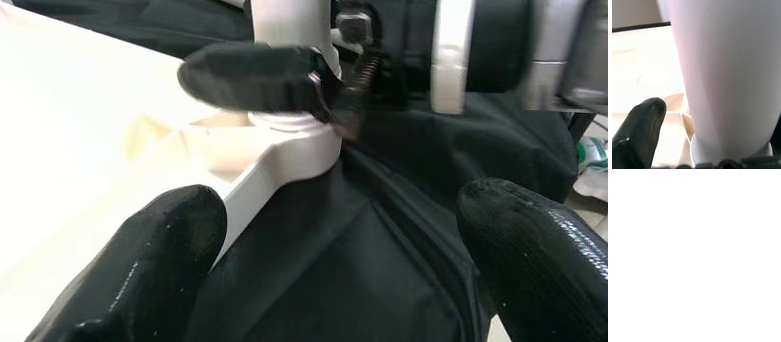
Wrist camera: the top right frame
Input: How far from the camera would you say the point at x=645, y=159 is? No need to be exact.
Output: About 6 cm.
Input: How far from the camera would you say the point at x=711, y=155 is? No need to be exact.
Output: About 7 cm.
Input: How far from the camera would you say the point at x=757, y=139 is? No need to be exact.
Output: About 6 cm.
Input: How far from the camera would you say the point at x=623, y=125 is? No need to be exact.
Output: About 7 cm.
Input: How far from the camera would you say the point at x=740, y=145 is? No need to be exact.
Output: About 6 cm.
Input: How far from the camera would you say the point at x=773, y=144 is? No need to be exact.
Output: About 7 cm.
